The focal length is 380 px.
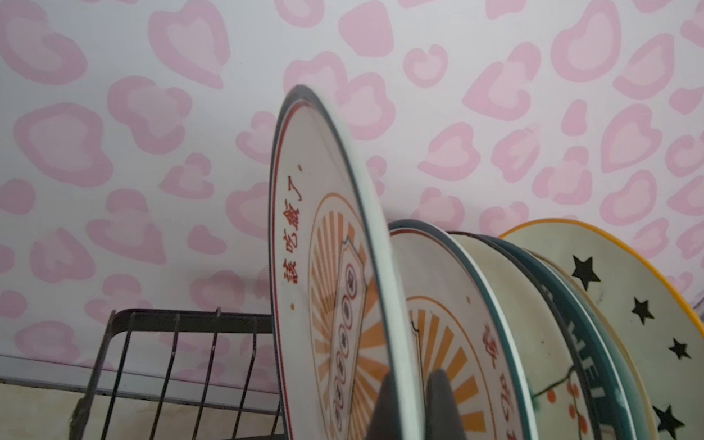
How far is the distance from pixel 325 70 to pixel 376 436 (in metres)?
0.298

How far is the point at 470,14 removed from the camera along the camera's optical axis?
0.989ft

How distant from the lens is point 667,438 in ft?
0.598

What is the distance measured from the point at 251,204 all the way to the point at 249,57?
0.135m

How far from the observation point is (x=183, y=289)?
445 millimetres

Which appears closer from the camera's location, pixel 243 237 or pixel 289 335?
pixel 289 335

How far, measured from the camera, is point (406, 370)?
0.233 ft

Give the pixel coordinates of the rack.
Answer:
(179, 348)

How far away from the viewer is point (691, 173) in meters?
0.385

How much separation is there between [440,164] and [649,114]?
23.2 cm

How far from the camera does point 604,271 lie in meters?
0.218

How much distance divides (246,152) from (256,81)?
6.3 centimetres

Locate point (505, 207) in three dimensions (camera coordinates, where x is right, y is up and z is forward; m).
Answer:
(0.175, 0.014, 0.406)

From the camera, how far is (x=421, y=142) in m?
0.363

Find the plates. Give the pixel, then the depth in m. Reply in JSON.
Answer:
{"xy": [651, 337], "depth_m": 0.191}

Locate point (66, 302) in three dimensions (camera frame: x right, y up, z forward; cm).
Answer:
(-28.5, -7.4, 44.6)

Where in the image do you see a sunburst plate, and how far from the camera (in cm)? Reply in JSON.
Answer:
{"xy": [336, 285], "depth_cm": 15.3}

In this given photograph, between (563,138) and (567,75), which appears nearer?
(567,75)

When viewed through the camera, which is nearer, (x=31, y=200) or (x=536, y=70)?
(x=536, y=70)

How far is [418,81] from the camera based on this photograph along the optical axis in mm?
331
